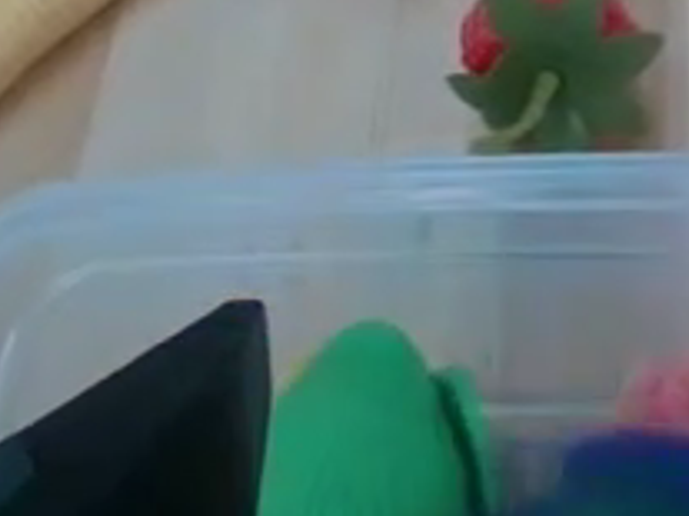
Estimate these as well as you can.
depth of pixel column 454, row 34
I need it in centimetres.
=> about 22.6 centimetres
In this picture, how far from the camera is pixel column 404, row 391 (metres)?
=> about 0.163 metres
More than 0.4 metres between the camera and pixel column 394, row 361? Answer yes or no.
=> no
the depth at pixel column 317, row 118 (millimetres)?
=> about 228 millimetres
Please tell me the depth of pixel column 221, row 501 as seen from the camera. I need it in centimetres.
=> about 9.1 centimetres
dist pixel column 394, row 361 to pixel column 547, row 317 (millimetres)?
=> about 41 millimetres
